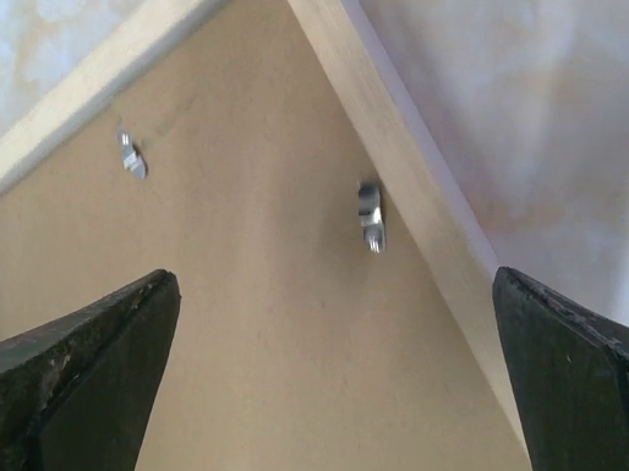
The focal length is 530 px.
Query: Which way must you shift to be aligned with the small metal clip seen at (372,225): left or right?
[A] left [B] right
Result: B
Query: How far forward, along the gripper's axis, is the small metal clip seen at (372,225) from the tips of the jaws?
[A] 3 cm [B] 12 cm [C] 6 cm
Result: A
